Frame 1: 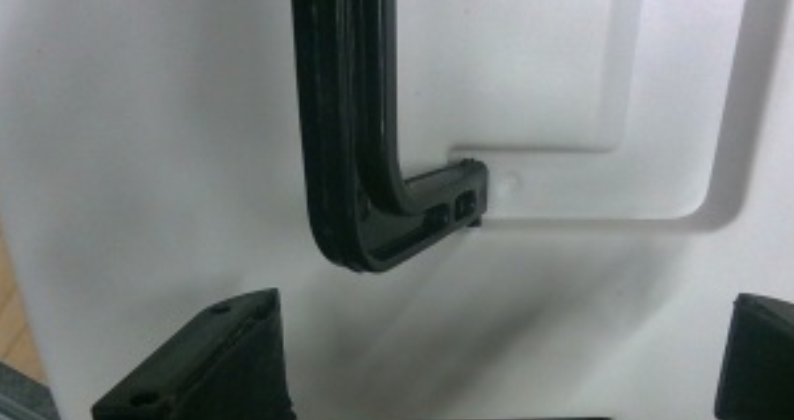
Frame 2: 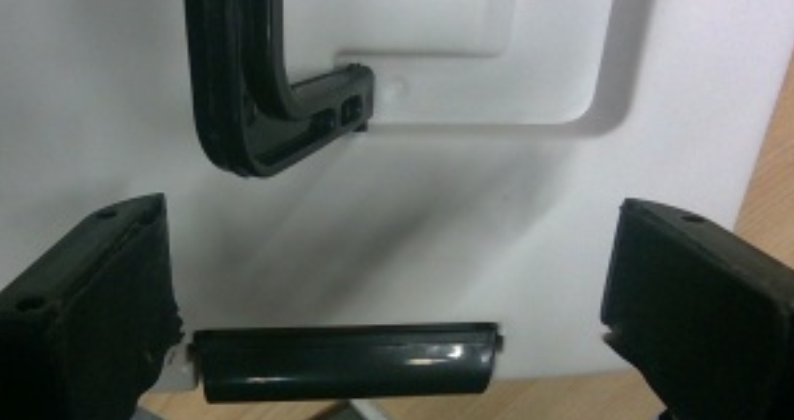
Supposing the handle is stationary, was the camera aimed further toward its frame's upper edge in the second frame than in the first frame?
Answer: no
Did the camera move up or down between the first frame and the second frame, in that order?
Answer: down
